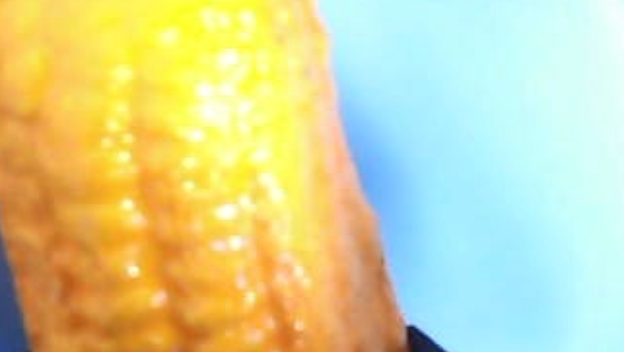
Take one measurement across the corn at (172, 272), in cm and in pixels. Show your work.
Actual size ≈ 4.2 cm
Edge pixels: (23, 312), (374, 220)
Size in the image = √((374 - 23)² + (312 - 220)²) = 363 px
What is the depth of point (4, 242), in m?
0.10
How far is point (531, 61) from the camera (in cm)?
17.3
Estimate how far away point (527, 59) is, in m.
0.17
